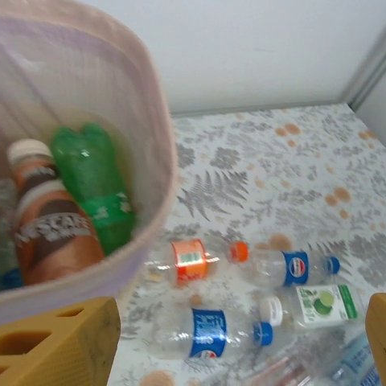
Operator: Let me know if the orange-label bottle located at (192,259) or the brown bottle located at (51,227) is nearer to the fingertips.
Robot: brown bottle
Operator: If the gripper moves 0.3 meters in the direction it points, is it still short of the green bottle located at (91,183), or not? Yes or no?
Robot: No.
Operator: How far should you strafe to line up with the green bottle located at (91,183)? (in metres) Roughly is fine. Count right as positive.
Robot: -0.14
